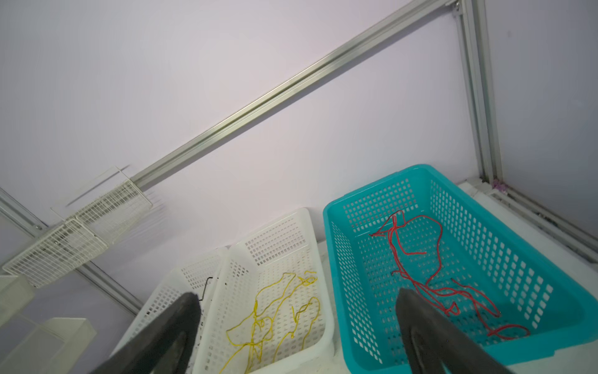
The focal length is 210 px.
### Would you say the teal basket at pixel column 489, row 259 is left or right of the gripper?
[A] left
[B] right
B

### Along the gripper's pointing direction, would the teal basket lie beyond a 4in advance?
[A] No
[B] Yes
B

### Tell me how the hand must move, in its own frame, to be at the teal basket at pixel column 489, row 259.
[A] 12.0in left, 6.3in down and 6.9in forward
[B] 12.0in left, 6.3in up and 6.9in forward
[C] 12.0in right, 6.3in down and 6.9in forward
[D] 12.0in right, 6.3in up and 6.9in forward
C

